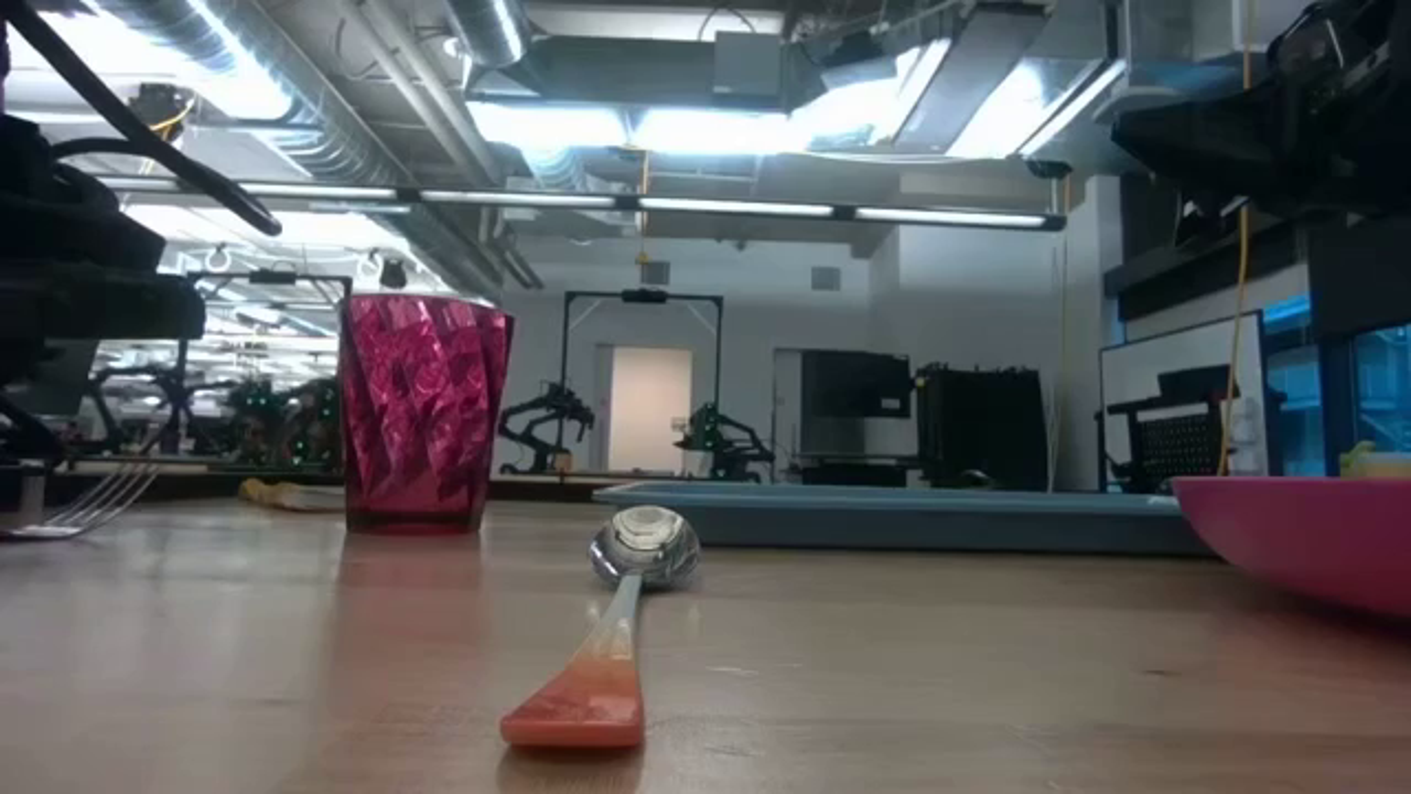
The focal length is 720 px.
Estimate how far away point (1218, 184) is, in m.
0.40
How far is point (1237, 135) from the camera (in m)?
0.38
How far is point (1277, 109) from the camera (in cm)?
36.2
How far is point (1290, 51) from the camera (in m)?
0.41
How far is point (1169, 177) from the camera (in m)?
0.41
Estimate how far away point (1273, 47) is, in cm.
41.7
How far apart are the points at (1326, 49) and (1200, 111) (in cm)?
7.6
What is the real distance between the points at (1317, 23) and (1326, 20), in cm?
0.6
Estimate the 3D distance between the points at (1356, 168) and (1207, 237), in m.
0.08
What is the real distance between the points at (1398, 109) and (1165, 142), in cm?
9.6
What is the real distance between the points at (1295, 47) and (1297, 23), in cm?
1.2
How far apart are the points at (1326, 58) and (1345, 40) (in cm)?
1.3
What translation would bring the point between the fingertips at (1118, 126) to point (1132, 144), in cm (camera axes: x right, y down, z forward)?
0.8, 1.0, 0.0
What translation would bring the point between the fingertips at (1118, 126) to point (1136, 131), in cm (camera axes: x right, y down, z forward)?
0.4, 0.6, -1.0
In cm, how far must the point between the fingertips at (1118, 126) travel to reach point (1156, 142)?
2.2
